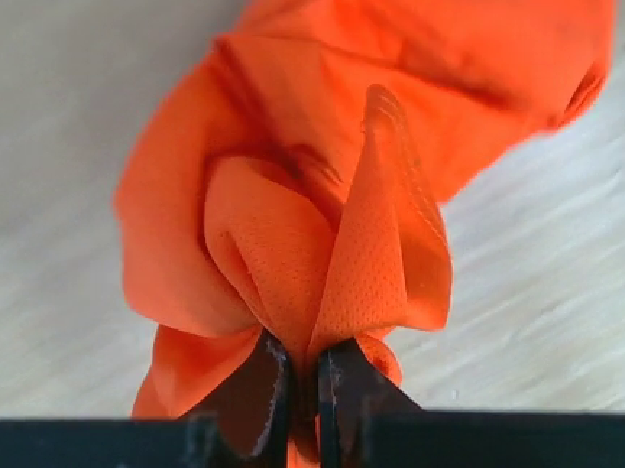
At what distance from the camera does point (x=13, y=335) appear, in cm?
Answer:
It's 31.9 centimeters away.
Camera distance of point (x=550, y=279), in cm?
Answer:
Roughly 33.4 centimeters from the viewpoint.
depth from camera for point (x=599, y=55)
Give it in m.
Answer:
Approximately 0.259 meters.
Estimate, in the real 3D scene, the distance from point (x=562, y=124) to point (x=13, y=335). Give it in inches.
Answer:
About 12.3 inches.
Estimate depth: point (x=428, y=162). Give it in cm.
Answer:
Approximately 26.4 centimeters.
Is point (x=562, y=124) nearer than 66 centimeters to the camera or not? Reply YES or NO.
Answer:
YES.
